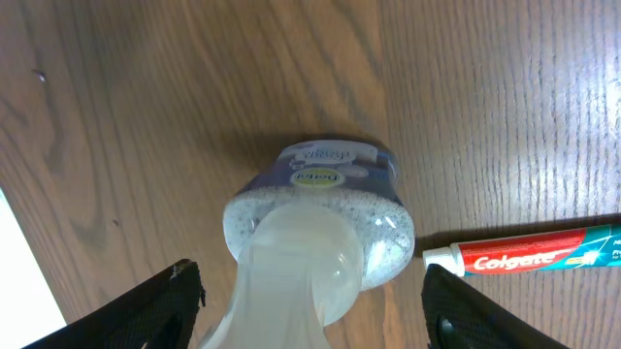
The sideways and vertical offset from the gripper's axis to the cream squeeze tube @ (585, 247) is 170 mm to the right and 50 mm down.
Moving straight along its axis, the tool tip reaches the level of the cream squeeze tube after 84 mm.
